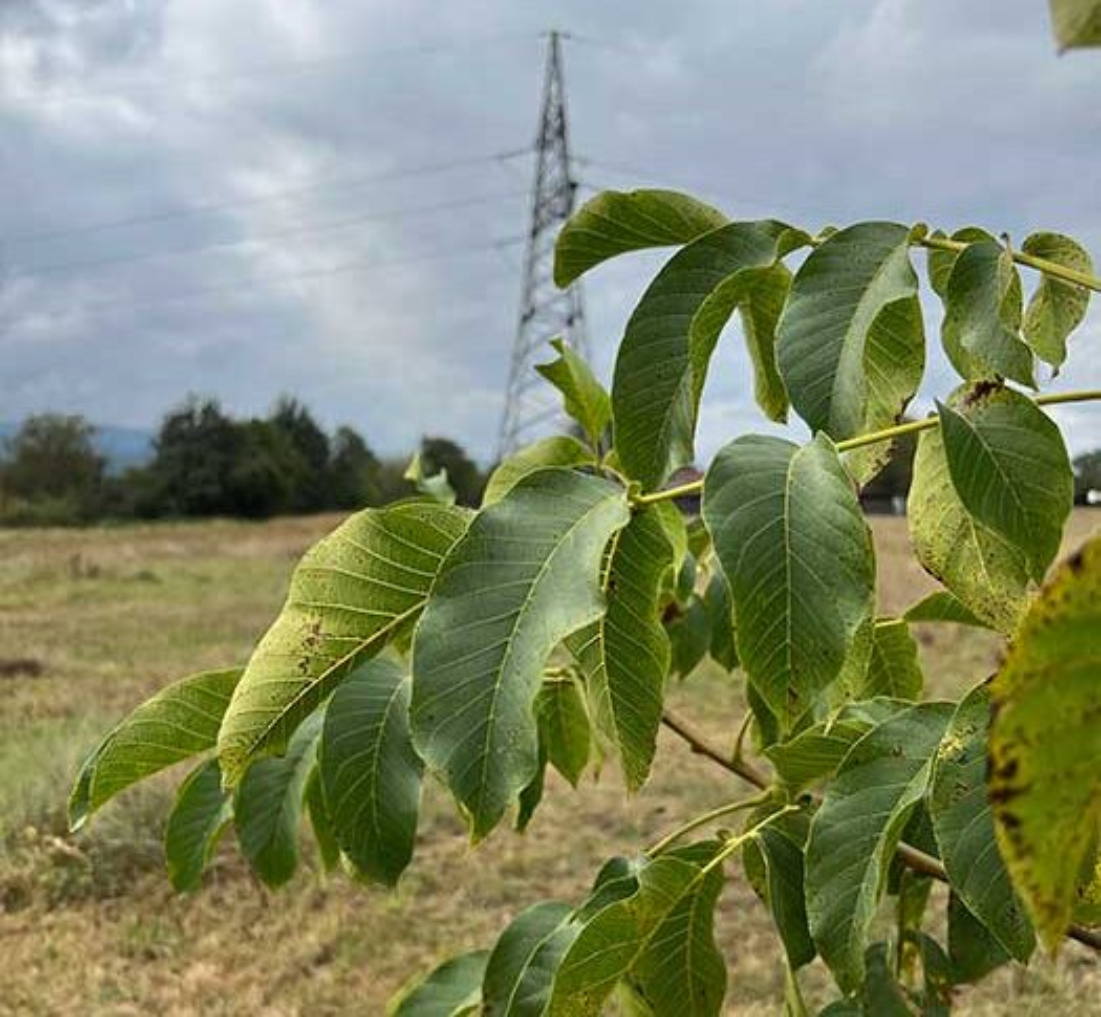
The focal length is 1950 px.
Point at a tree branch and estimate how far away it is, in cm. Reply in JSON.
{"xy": [762, 785], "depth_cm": 86.3}
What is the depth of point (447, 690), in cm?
61.4
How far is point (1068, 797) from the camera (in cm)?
45.8
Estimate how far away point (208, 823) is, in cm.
88.6
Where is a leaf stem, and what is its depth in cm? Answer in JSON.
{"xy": [705, 820], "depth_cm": 81.3}
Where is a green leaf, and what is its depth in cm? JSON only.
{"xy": [508, 634], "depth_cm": 61.7}
